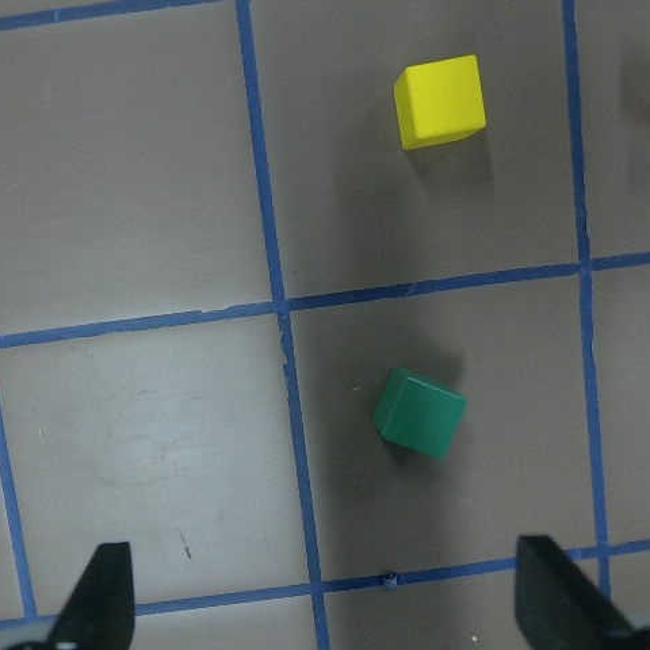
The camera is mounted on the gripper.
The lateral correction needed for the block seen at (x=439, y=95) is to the right.
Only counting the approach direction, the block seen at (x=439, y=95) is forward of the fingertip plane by 29.4 cm.
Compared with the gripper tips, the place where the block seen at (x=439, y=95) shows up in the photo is higher.
